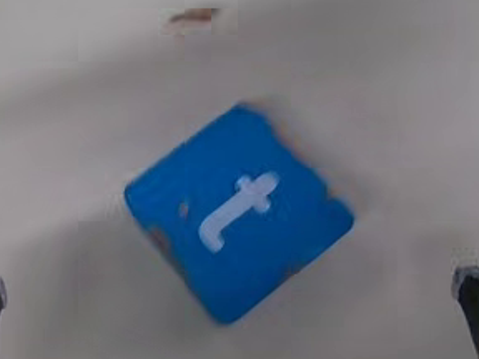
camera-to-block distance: 11.3 centimeters
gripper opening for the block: 2.9 centimeters
